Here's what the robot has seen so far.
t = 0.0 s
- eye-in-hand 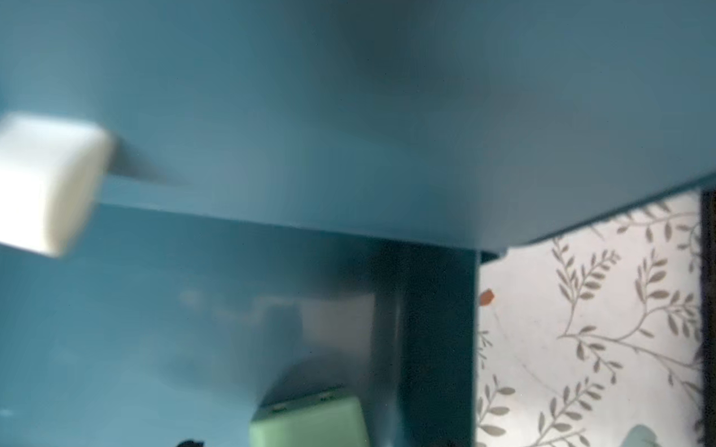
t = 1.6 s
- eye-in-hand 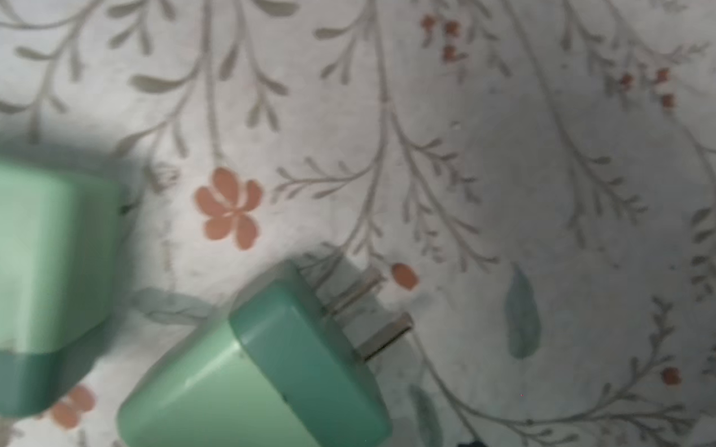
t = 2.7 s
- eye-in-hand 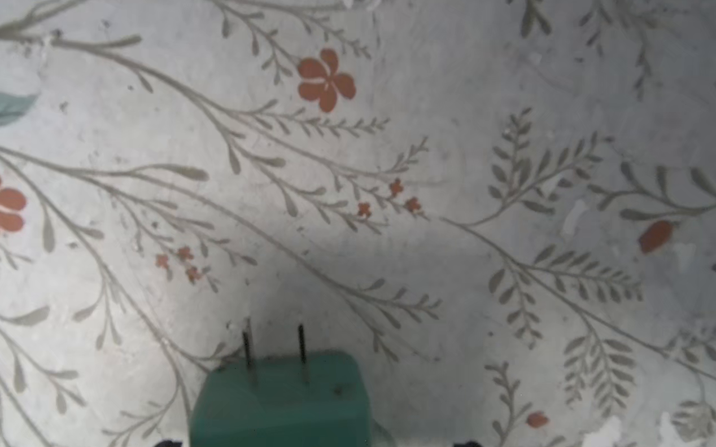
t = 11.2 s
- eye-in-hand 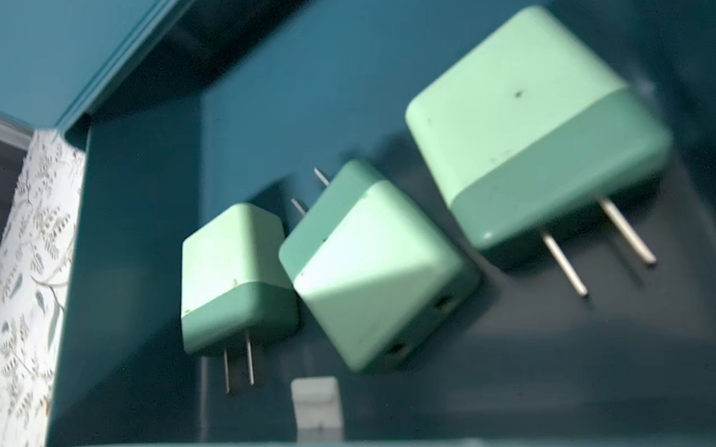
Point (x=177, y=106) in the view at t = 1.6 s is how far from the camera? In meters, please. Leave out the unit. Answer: 0.090
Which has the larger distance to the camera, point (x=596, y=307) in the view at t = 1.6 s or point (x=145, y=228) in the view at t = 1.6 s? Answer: point (x=596, y=307) in the view at t = 1.6 s
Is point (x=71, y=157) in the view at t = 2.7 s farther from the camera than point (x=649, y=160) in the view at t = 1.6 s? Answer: no
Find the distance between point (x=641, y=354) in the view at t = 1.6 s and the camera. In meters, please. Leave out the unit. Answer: 0.118
